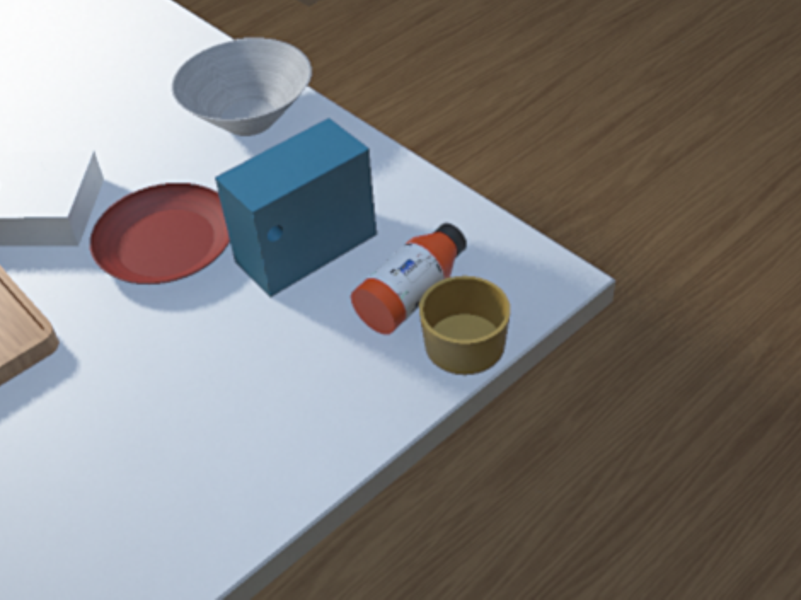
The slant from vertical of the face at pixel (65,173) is 90°.
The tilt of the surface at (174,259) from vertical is 90°.
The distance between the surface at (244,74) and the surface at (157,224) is 21 centimeters.
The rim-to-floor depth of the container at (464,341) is 4 centimeters.
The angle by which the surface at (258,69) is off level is 50°.
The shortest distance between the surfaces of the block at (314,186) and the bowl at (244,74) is 10 centimeters.
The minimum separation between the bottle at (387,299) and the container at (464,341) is 1 centimeter.
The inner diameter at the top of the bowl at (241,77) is 14 centimeters.
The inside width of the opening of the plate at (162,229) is 13 centimeters.
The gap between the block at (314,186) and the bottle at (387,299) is 5 centimeters.
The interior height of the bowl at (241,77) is 5 centimeters.
